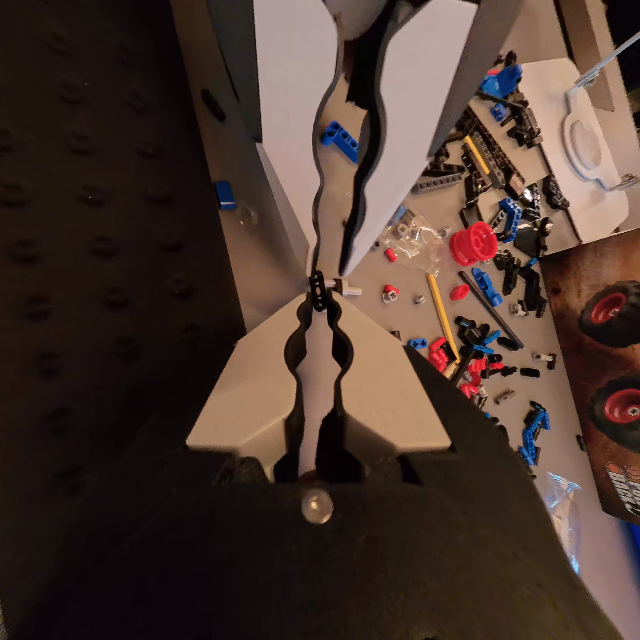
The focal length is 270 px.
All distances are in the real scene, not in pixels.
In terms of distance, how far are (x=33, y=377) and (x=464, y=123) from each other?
338mm

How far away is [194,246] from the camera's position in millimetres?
126

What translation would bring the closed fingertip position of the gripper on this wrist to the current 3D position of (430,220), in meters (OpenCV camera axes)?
(0.090, -0.067, 0.067)

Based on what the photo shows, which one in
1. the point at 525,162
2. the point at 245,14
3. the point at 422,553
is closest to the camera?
the point at 422,553

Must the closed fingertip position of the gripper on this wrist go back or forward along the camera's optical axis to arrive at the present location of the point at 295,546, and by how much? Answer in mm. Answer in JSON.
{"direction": "back", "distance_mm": 108}

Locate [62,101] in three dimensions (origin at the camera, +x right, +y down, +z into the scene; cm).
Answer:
(-10.6, -9.0, 11.1)

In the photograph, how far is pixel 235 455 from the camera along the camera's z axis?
0.06 metres

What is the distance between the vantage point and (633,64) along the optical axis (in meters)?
1.31

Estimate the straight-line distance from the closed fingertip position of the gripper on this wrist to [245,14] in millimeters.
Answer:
107

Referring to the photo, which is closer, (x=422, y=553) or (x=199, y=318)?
(x=422, y=553)

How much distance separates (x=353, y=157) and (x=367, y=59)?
93 mm

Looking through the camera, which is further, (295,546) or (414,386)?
(414,386)

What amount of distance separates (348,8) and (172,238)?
0.351 feet

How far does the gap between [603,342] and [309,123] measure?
312mm

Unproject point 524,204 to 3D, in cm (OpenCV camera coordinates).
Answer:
(21.0, -11.9, 27.5)

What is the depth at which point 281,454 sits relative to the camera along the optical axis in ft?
0.25

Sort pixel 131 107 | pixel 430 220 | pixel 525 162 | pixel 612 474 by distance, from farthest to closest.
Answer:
pixel 525 162 > pixel 612 474 > pixel 430 220 > pixel 131 107

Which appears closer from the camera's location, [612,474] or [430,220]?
[430,220]

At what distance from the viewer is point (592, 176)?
13.04 inches

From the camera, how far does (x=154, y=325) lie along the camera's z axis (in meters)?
0.12

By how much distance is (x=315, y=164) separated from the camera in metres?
0.10

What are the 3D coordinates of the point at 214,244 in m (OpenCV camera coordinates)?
(-0.053, -0.038, 0.134)

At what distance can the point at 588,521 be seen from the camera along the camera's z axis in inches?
10.07

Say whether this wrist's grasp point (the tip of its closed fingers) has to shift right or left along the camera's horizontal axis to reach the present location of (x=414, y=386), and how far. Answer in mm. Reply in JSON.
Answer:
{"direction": "right", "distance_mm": 27}

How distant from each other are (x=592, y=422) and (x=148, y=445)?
0.37 m

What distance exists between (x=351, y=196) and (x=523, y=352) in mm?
211

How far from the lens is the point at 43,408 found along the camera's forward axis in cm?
9.7
